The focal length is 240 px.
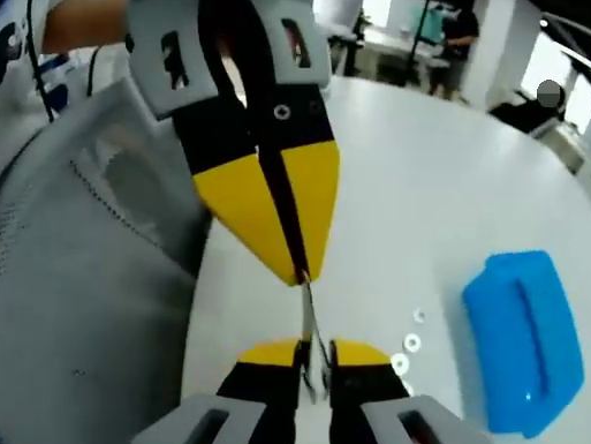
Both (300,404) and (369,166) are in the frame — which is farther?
(369,166)

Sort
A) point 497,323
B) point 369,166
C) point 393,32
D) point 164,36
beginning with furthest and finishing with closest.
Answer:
point 393,32
point 369,166
point 497,323
point 164,36

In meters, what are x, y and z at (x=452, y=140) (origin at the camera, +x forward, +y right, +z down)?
(0.401, 0.314, -0.166)

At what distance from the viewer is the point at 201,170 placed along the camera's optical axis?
7.0 centimetres

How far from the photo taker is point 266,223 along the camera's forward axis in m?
0.076

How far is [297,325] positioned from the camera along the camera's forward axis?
175mm

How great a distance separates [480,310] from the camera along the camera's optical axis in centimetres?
15.9

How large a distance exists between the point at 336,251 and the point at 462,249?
15.0 centimetres

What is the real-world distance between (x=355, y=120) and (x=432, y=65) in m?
1.884

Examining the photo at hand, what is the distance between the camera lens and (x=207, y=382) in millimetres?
141

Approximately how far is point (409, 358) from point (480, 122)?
701 mm

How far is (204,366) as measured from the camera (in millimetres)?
149

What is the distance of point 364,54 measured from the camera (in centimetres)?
216.4

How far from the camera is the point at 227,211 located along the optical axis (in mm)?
72

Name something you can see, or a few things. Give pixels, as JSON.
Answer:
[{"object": "tweezers", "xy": [307, 314]}]

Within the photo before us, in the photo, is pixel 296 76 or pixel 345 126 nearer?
pixel 296 76

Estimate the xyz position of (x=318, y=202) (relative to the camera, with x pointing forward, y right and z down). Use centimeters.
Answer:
(8.2, 0.8, -0.7)

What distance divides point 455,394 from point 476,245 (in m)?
0.178
